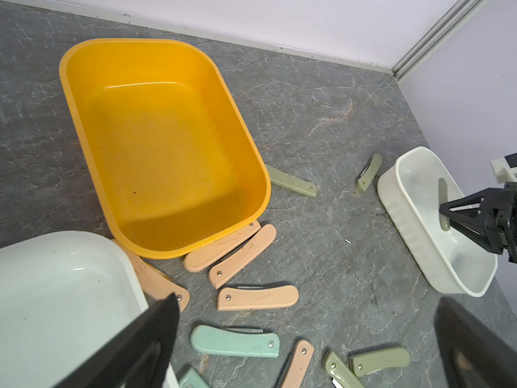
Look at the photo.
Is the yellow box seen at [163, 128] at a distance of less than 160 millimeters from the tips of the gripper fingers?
no
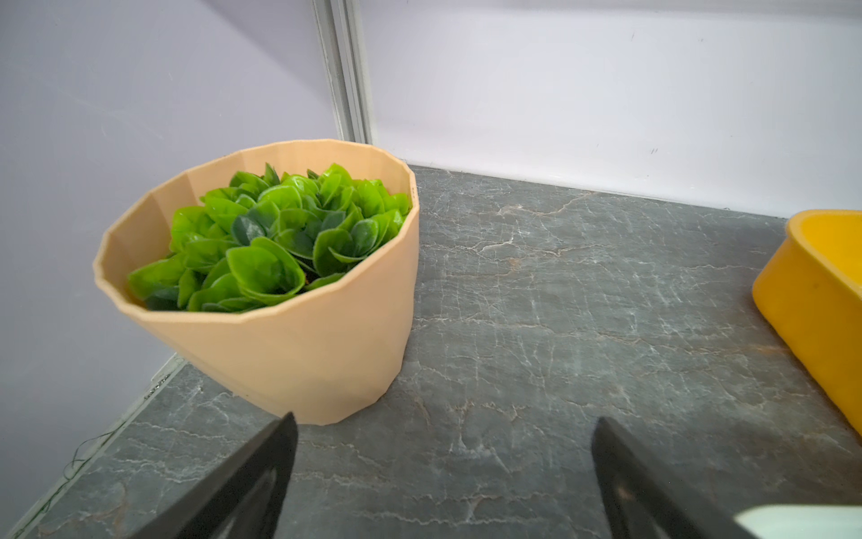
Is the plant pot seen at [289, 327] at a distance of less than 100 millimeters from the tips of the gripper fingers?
yes
